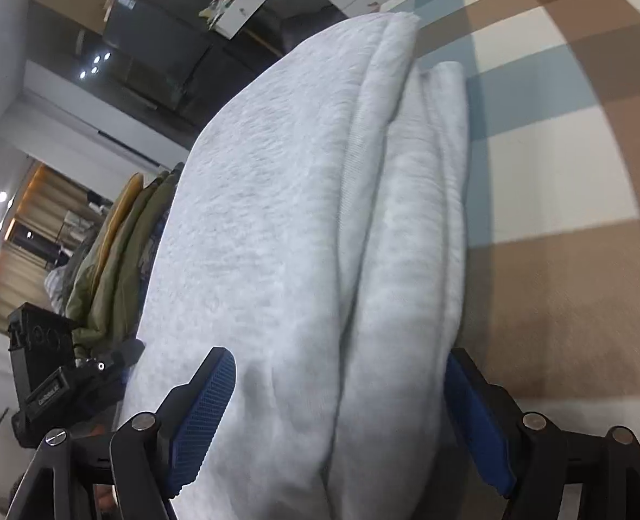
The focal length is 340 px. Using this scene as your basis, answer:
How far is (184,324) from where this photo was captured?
181 mm

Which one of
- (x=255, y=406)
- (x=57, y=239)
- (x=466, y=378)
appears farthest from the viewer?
(x=57, y=239)

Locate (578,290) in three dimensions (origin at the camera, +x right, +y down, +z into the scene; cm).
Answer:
(9.4, 1.1, 9.5)

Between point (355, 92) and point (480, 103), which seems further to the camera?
point (480, 103)

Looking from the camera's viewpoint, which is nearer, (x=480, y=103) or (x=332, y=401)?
(x=332, y=401)

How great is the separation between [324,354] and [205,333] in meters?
0.083

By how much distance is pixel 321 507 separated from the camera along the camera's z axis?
9.2 centimetres

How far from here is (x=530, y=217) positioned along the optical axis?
120mm

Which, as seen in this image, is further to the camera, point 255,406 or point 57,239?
point 57,239

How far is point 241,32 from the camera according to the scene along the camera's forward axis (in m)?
1.562

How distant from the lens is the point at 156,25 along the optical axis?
140.0 centimetres

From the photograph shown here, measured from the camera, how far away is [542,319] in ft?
0.337

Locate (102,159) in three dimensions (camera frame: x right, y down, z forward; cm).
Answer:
(-204.2, -93.0, 254.0)

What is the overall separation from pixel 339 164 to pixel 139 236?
0.392 meters

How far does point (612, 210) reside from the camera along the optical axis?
0.092 meters

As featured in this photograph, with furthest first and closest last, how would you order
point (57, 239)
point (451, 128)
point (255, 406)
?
point (57, 239)
point (451, 128)
point (255, 406)

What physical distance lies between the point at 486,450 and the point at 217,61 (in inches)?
83.21

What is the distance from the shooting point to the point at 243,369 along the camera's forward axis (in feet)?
0.431

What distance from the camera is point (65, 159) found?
2313 mm

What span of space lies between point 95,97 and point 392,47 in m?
2.952

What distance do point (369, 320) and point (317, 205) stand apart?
0.045 m

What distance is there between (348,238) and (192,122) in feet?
8.675

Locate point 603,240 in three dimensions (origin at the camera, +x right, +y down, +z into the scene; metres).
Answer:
(0.106, -0.008, 0.093)
